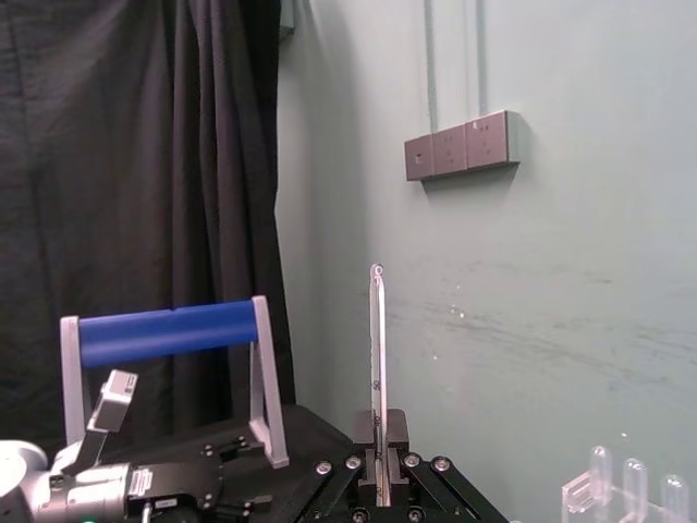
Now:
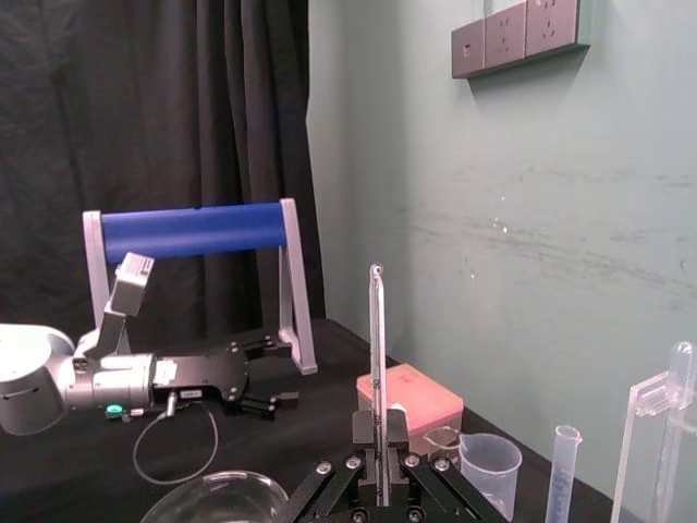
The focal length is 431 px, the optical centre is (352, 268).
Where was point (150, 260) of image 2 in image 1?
[134, 377]
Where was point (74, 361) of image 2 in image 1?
[51, 478]
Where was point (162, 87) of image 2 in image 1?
[137, 182]
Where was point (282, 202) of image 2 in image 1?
[254, 300]
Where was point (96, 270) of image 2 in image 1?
[71, 375]
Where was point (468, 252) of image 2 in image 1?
[430, 335]
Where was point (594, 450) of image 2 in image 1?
out of view
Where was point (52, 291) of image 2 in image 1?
[9, 384]
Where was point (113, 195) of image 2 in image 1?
[82, 284]
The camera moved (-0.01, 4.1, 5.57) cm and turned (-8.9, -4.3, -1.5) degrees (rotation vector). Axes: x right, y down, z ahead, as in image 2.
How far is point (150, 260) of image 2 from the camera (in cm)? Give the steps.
Match in image 1: (134, 377)
Lens distortion: small
With the camera's turn undone = (134, 377) rotated by (8.9, 4.3, 1.5) degrees = (176, 301)
Disparity in y = 301 − 260 = 41 px
Pixels from centre = 301 − 268 = 33 px
Depth = (focal length × move down − pixels from centre × move ahead) ÷ disparity = (431 × 4.1 − 33 × 5.57) ÷ 41 = (1767.1 − 183.81) ÷ 41 = 1583.29 ÷ 41 = 38.6 cm
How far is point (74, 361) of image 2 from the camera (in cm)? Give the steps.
Match in image 1: (51, 478)
Lens distortion: small
With the camera's turn undone = (51, 478) rotated by (8.9, 4.3, 1.5) degrees = (108, 386)
Disparity in x = 108 − 74 = 34 px
Pixels from centre = 108 − 352 = -244 px
Depth = (focal length × move right − pixels from centre × move ahead) ÷ disparity = (431 × (-0.01) − (-244) × 5.57) ÷ 34 = (-4.31 − (-1359.08)) ÷ 34 = 1354.77 ÷ 34 = 39.8 cm
